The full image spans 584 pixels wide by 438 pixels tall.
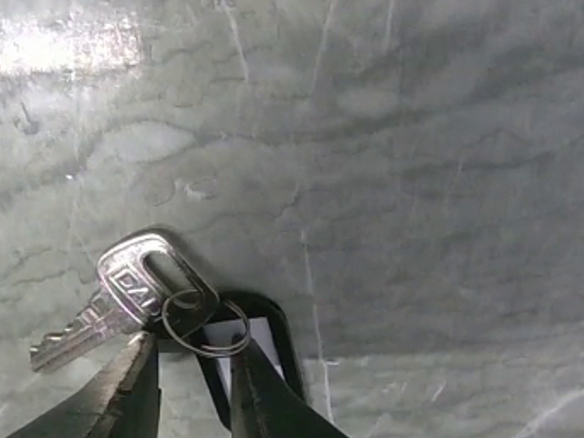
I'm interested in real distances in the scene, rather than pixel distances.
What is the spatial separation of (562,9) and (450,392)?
8.7 centimetres

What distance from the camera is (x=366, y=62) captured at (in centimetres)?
11.4

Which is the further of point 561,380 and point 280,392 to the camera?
point 561,380

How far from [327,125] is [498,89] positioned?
0.028 m

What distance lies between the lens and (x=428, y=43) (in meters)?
0.113

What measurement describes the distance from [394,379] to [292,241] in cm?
4.5

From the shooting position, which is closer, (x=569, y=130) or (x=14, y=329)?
(x=569, y=130)

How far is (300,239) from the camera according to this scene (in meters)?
0.134

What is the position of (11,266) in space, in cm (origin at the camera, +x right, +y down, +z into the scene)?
(-6.0, 1.0, 13.7)

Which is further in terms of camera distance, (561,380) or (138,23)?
(561,380)

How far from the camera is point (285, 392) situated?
4.19 inches

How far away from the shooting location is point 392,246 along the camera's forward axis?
13.5 centimetres

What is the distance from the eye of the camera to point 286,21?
110 mm

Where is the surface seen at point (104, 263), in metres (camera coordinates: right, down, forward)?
(-0.039, 0.009, 0.136)

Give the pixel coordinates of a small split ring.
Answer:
[206,328]

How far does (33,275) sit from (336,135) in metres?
0.071

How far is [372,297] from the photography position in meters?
0.142

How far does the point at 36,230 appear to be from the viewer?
0.132 metres
